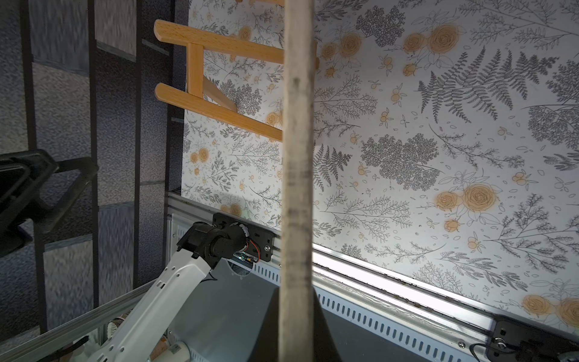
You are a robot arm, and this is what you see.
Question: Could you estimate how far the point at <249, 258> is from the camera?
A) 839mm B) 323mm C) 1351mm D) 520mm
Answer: D

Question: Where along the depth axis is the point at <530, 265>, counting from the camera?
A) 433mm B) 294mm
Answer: B

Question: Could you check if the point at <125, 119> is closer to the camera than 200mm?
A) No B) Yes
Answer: A

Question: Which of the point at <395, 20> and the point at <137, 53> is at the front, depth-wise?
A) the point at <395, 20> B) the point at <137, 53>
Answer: A

